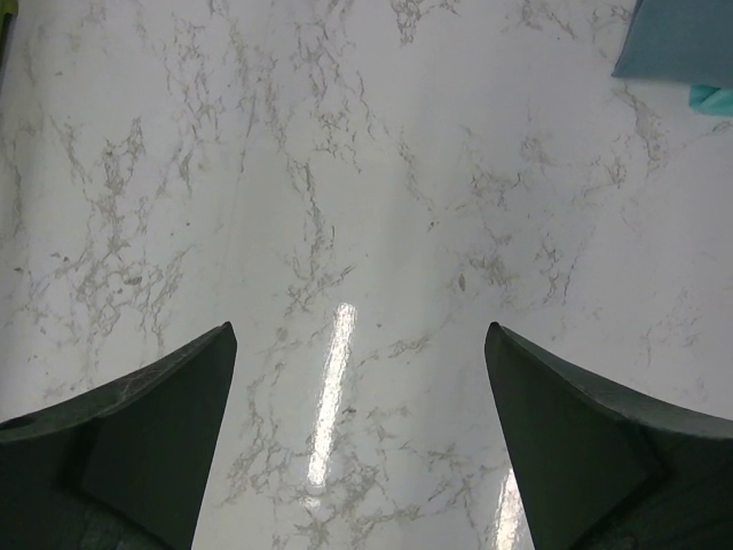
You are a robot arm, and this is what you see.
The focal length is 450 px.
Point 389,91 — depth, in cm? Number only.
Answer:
40.9
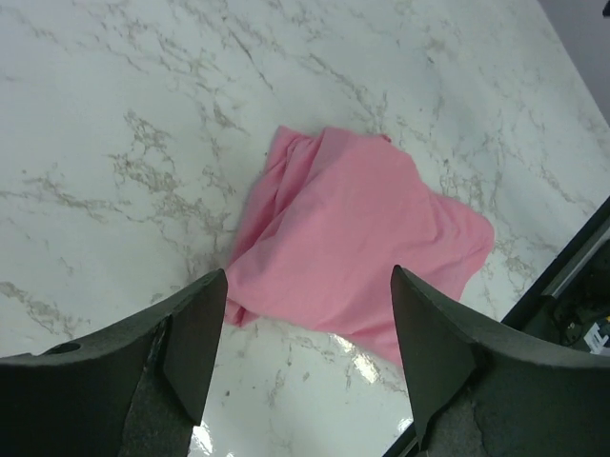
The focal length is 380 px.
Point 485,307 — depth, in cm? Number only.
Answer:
51.8
